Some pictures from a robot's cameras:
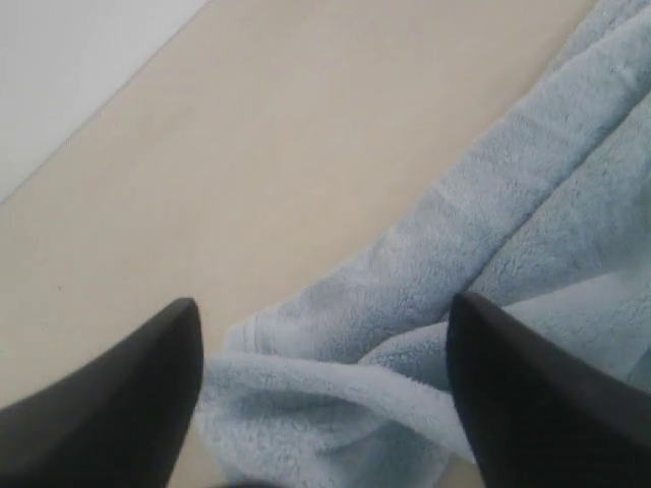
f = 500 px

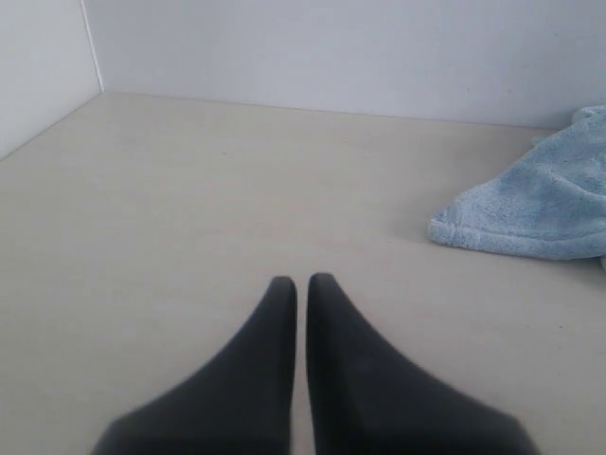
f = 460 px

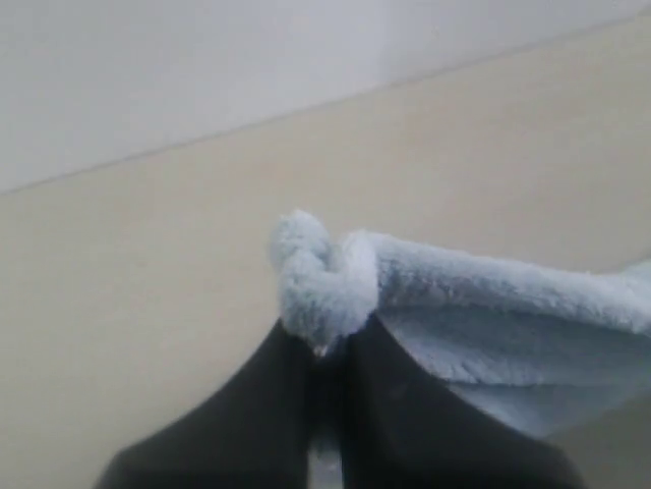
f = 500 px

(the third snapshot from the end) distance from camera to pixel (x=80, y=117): 52 centimeters
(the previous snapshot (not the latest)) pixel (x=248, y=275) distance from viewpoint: 39 centimeters
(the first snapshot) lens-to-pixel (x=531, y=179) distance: 25 centimeters
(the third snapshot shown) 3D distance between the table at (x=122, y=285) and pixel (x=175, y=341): 10 centimeters
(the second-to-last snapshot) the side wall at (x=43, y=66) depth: 62 centimeters
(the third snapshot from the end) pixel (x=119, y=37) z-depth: 47 centimeters
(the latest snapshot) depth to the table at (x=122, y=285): 52 centimeters
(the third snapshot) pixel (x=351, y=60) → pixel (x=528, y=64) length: 19 centimeters
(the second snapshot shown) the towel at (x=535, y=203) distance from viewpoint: 46 centimeters
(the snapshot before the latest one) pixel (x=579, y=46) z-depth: 58 centimeters
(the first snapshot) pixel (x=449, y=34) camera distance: 33 centimeters
